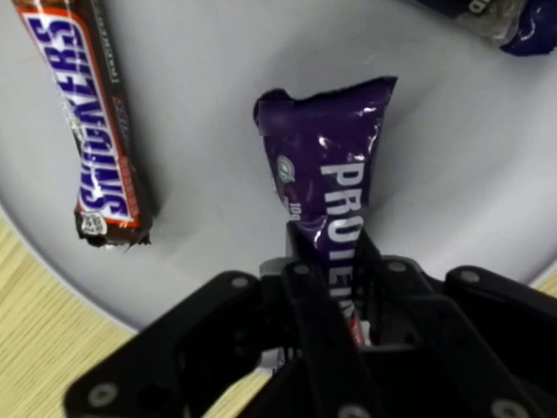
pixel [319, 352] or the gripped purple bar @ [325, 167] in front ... pixel [319, 352]
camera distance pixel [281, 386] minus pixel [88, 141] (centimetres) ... -6.9
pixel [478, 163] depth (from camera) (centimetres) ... 18.3
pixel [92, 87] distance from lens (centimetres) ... 15.0
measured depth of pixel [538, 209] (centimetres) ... 18.6
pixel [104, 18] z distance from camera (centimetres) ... 16.6
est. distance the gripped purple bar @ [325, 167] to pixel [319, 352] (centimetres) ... 6.8
